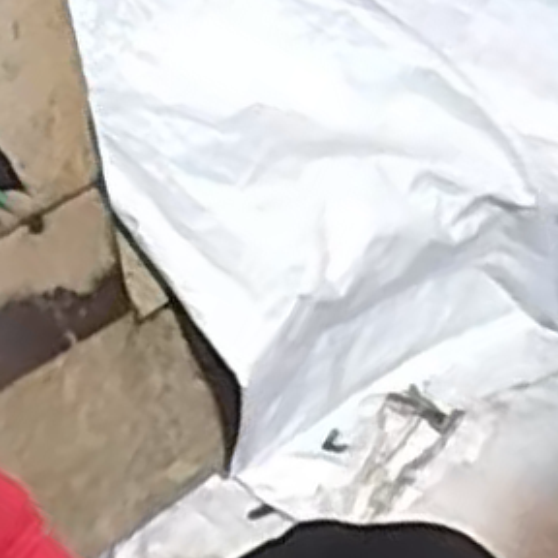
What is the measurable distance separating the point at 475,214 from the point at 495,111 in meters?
0.10

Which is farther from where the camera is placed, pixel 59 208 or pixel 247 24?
pixel 247 24

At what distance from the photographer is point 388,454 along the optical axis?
3.933ft

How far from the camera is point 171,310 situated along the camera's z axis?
1.04 m

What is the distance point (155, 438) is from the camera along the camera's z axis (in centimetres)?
108.5

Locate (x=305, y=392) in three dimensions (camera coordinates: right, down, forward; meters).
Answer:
(0.022, 0.095, 1.159)

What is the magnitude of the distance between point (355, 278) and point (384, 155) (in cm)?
10.1

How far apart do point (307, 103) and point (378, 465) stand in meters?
0.32

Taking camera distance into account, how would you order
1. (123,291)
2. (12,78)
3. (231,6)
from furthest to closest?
(231,6), (123,291), (12,78)

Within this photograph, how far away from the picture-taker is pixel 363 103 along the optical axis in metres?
1.11

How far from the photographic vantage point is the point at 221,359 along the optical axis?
0.99m

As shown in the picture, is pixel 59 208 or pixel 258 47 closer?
pixel 59 208

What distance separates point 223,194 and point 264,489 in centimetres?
28.8

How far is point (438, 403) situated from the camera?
1236mm

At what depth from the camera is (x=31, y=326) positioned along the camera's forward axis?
949mm

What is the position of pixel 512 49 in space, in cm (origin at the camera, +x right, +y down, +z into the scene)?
(21.2, -20.8, 121.2)

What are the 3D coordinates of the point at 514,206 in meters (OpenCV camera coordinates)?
(0.200, -0.062, 1.149)

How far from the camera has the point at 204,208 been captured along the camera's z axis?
104.1 cm

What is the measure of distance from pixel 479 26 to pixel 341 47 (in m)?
0.17

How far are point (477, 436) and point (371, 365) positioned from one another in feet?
0.40

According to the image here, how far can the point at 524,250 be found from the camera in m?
1.20

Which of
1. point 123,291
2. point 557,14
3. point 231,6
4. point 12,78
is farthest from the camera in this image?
point 557,14
